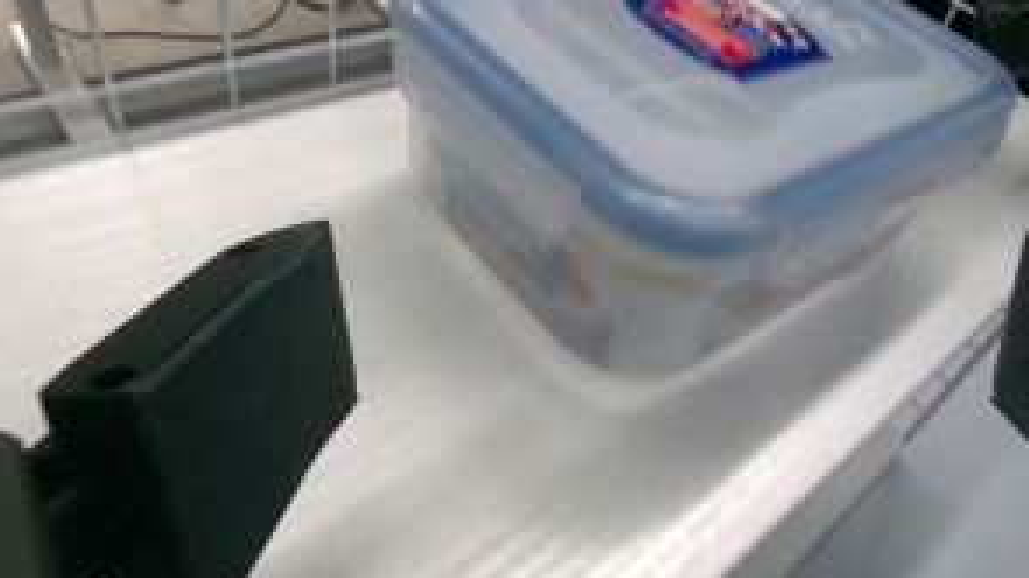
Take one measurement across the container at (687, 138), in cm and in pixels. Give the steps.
Real span ≈ 13.1 cm
Edge pixels: (415, 176), (1007, 121)
Span in pixels = √((1007 − 415)² + (176 − 121)²) = 595 px
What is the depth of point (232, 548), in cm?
7.4
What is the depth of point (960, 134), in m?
0.155
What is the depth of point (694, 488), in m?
0.136
